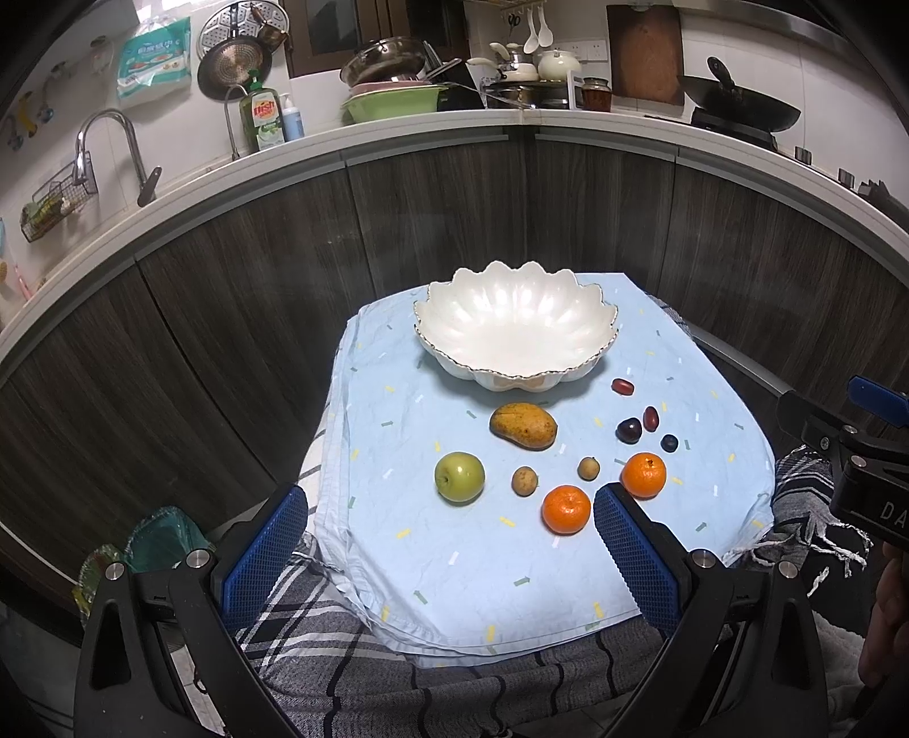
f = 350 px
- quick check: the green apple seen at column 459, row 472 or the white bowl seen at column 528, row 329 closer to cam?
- the green apple
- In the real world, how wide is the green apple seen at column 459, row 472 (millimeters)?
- 47 mm
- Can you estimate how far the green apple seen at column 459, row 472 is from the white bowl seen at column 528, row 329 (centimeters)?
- 29.1 cm
